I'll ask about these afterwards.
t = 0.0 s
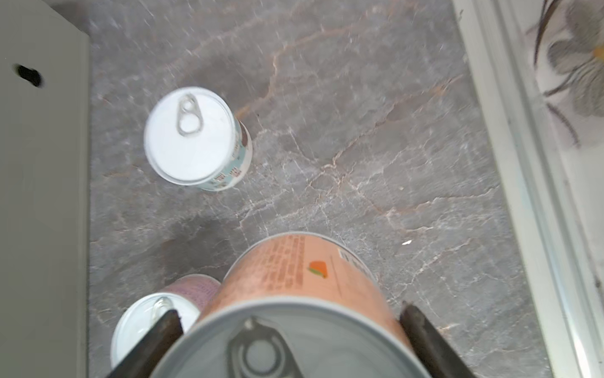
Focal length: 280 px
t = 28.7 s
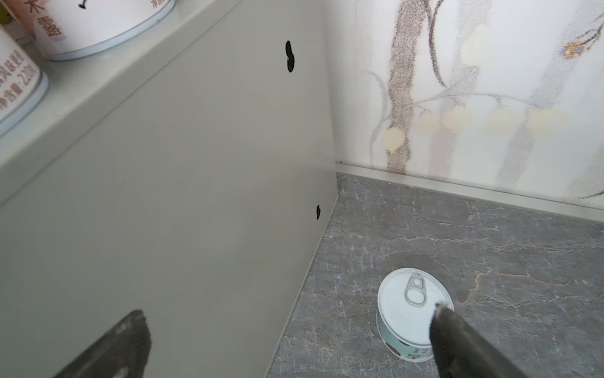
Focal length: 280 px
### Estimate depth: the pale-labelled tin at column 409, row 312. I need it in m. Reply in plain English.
Seen from the camera, the pale-labelled tin at column 409, row 312 lies at a depth of 0.317 m.

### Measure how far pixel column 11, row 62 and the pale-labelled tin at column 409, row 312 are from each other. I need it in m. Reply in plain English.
A string stretched from pixel column 11, row 62 to the pale-labelled tin at column 409, row 312 would measure 0.351 m.

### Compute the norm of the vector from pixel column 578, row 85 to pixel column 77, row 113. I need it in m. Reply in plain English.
The segment joining pixel column 578, row 85 and pixel column 77, row 113 has a length of 0.478 m.

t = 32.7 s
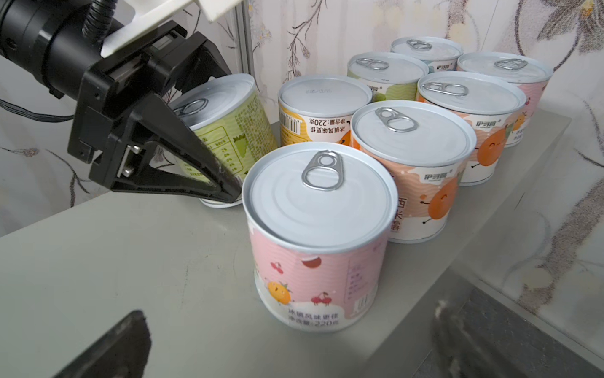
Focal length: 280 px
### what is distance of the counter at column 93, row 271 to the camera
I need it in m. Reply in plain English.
The counter at column 93, row 271 lies at roughly 0.176 m from the camera.

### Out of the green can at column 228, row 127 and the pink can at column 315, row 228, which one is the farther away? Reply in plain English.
Comparing the green can at column 228, row 127 with the pink can at column 315, row 228, the object at greater depth is the green can.

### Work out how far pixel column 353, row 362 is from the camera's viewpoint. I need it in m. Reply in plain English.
The estimated depth of pixel column 353, row 362 from the camera is 0.145 m.

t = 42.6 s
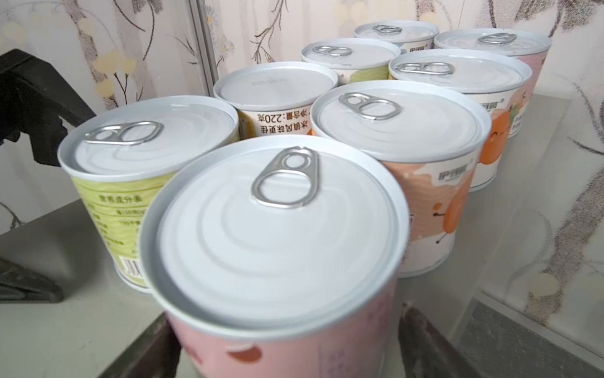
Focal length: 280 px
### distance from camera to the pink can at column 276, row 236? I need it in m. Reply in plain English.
From the lens, the pink can at column 276, row 236 is about 0.078 m away.

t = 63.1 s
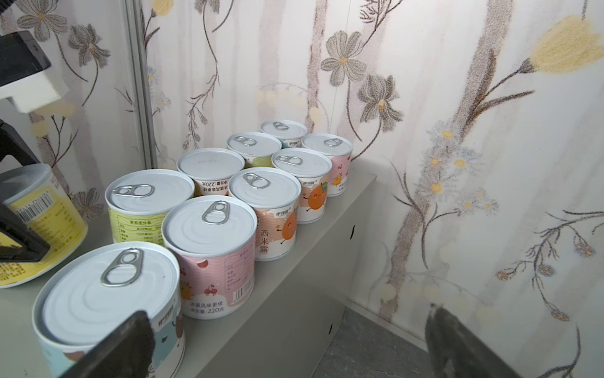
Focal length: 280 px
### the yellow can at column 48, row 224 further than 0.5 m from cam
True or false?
False.

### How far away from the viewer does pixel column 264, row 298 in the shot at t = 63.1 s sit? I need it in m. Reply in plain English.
Pixel column 264, row 298 in the shot at t = 63.1 s lies at roughly 0.256 m from the camera.

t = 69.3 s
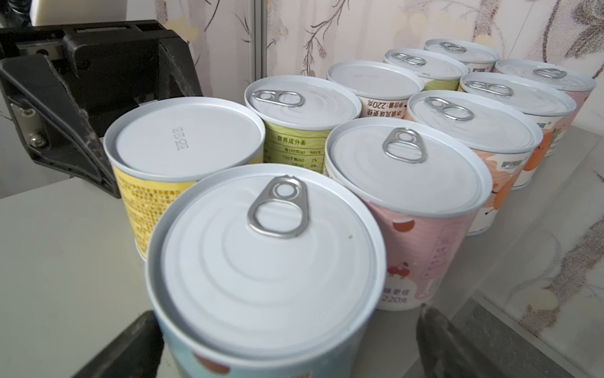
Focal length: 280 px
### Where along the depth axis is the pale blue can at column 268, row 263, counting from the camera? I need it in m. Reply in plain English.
The range from the camera to the pale blue can at column 268, row 263 is 0.090 m.

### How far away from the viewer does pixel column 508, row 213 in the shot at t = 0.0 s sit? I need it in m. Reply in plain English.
The distance from the camera to pixel column 508, row 213 in the shot at t = 0.0 s is 0.272 m.

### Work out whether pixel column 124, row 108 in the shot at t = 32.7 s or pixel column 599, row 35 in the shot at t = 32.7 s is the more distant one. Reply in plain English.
Of pixel column 124, row 108 in the shot at t = 32.7 s and pixel column 599, row 35 in the shot at t = 32.7 s, the camera is farther from pixel column 599, row 35 in the shot at t = 32.7 s.

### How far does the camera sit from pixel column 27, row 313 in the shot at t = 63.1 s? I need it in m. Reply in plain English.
Seen from the camera, pixel column 27, row 313 in the shot at t = 63.1 s lies at a depth of 0.215 m.

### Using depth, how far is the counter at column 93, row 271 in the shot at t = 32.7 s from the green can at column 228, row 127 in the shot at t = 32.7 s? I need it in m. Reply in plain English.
distance from the counter at column 93, row 271 in the shot at t = 32.7 s to the green can at column 228, row 127 in the shot at t = 32.7 s is roughly 0.119 m

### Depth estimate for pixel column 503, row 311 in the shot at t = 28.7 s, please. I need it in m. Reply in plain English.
Pixel column 503, row 311 in the shot at t = 28.7 s is at a depth of 0.361 m.

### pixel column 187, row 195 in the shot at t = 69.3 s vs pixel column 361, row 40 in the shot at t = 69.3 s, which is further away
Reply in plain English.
Of pixel column 187, row 195 in the shot at t = 69.3 s and pixel column 361, row 40 in the shot at t = 69.3 s, the one farther from the camera is pixel column 361, row 40 in the shot at t = 69.3 s.

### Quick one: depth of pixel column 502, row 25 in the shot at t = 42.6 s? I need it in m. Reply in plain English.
The camera sees pixel column 502, row 25 in the shot at t = 42.6 s at a depth of 0.361 m.

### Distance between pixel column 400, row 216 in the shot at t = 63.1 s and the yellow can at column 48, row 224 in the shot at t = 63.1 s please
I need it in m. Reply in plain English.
The distance of pixel column 400, row 216 in the shot at t = 63.1 s from the yellow can at column 48, row 224 in the shot at t = 63.1 s is about 0.570 m.

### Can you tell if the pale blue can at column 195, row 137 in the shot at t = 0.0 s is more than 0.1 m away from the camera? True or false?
True.

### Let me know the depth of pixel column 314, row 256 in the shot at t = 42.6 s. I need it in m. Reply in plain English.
The z-distance from the camera to pixel column 314, row 256 in the shot at t = 42.6 s is 0.072 m.

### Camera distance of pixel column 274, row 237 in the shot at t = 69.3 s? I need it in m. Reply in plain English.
Pixel column 274, row 237 in the shot at t = 69.3 s sits 0.097 m from the camera.

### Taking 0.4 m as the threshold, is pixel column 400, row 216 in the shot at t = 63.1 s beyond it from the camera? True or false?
True.

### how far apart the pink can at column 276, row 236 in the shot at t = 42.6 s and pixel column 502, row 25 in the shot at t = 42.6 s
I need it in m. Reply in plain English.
The distance separating the pink can at column 276, row 236 in the shot at t = 42.6 s and pixel column 502, row 25 in the shot at t = 42.6 s is roughly 0.438 m.

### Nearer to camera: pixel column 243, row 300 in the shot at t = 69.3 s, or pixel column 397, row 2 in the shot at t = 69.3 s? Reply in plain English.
Between pixel column 243, row 300 in the shot at t = 69.3 s and pixel column 397, row 2 in the shot at t = 69.3 s, the one more in the foreground is pixel column 243, row 300 in the shot at t = 69.3 s.

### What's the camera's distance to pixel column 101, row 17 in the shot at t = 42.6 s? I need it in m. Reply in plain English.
The image puts pixel column 101, row 17 in the shot at t = 42.6 s at a depth of 0.558 m.

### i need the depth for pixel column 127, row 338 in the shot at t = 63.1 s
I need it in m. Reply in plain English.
The depth of pixel column 127, row 338 in the shot at t = 63.1 s is 0.084 m.

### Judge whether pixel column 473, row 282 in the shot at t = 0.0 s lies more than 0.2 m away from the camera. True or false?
True.

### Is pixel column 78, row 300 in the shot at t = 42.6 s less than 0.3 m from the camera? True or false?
True.

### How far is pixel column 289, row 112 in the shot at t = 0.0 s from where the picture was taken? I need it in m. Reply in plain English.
Pixel column 289, row 112 in the shot at t = 0.0 s appears at a camera distance of 0.283 m.

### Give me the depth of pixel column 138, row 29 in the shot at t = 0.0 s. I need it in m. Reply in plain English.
Pixel column 138, row 29 in the shot at t = 0.0 s has a depth from the camera of 0.297 m.

